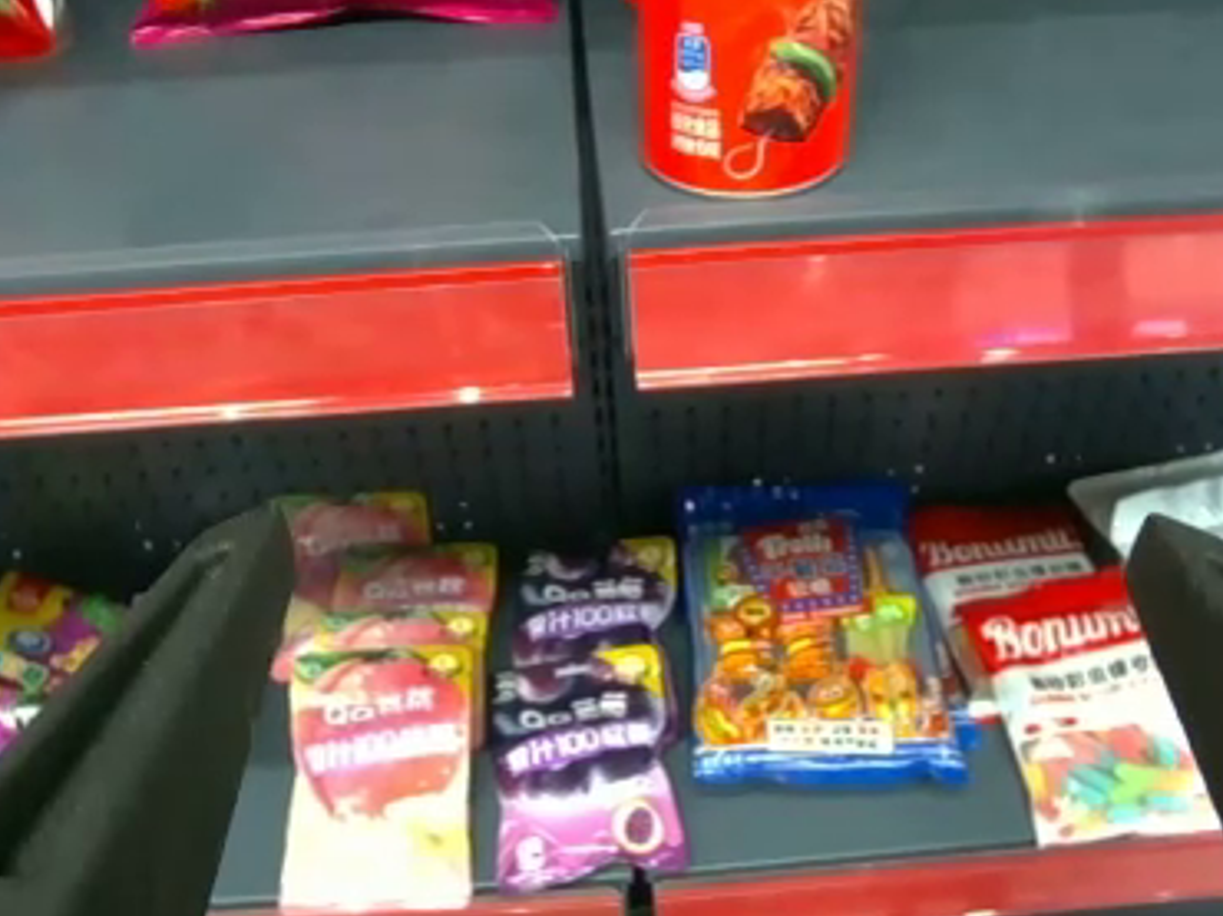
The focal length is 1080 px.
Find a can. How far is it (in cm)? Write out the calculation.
Location: (751, 44)
Edges: (642, 90), (851, 90)
Apparent size = 851 - 642 = 209 px
Actual size: about 6.1 cm
Depth = focal length * actual size / apparent size = 1080 * 6.1 / 209 = 31.5 cm
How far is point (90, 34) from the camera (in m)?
0.439
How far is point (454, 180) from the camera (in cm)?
33.0
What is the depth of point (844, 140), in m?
0.324
